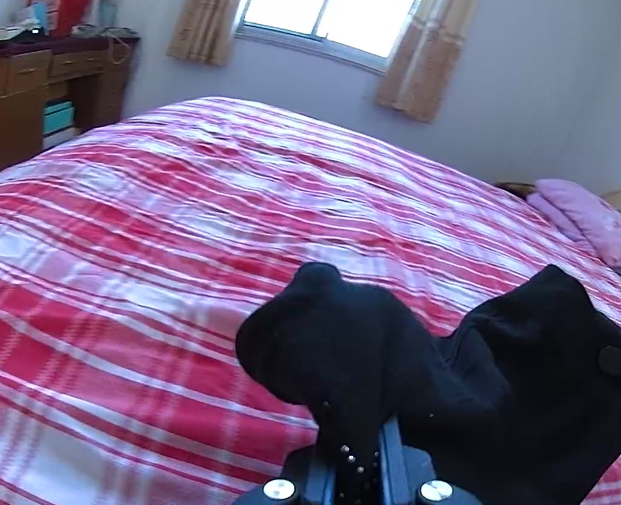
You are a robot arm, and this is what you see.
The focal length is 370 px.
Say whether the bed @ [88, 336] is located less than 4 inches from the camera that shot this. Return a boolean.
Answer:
False
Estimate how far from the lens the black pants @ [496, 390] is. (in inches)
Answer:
Its depth is about 6.4 inches.
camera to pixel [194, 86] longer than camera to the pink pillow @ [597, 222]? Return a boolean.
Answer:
True
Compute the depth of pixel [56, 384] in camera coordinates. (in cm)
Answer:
16.9 centimetres or so.
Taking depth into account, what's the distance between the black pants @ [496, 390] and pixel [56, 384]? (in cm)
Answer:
~25.1 centimetres
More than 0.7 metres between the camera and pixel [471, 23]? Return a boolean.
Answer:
True
